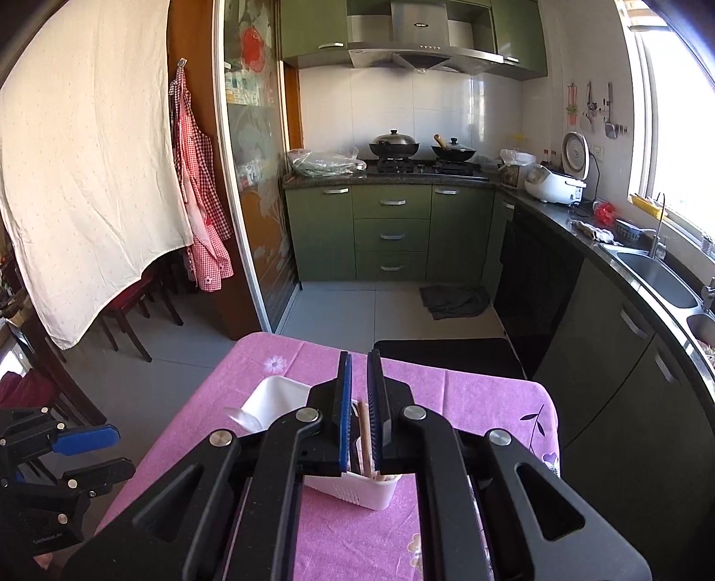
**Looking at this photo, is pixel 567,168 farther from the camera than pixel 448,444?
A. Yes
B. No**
A

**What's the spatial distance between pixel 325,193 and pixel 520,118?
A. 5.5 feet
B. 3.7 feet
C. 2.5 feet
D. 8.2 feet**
A

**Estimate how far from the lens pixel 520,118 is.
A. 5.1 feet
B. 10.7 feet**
A

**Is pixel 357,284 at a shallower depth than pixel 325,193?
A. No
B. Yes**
A

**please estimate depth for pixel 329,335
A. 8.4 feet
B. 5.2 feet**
B

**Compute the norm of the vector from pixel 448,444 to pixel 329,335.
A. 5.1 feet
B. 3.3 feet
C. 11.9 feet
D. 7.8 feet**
A

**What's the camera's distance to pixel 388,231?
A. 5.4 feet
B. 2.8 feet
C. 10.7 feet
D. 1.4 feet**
A

